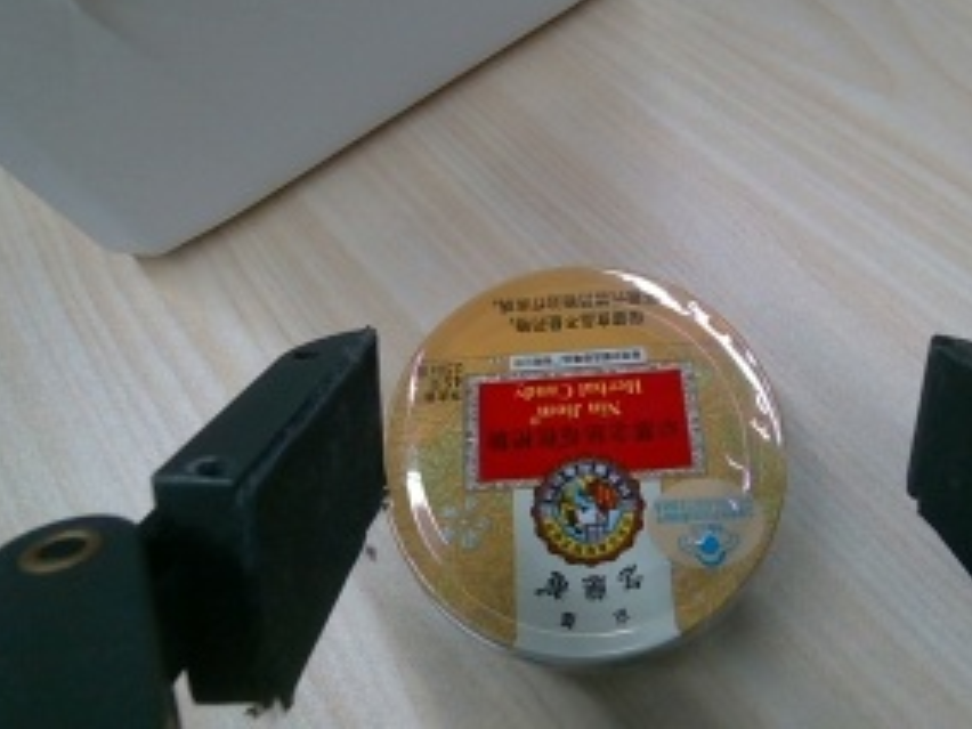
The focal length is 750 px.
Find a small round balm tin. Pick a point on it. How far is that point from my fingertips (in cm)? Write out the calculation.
Where the fingertips would meet: at (632, 361), depth ≈ 11.2 cm
Small round balm tin: at (586, 467), depth ≈ 12.8 cm
Ahead = object depth - fingertip depth = 12.8 - 11.2 = 1.6 cm
Right of the fingertips ≈ -0.7 cm
Down from the fingertips ≈ 1.9 cm
Total distance = √(ahead² + right² + down²) = √(1.6² + (-0.7)² + 1.9²) = 2.6 cm
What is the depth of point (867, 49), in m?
0.198
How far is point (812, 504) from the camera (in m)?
0.147
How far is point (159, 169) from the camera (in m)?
0.154
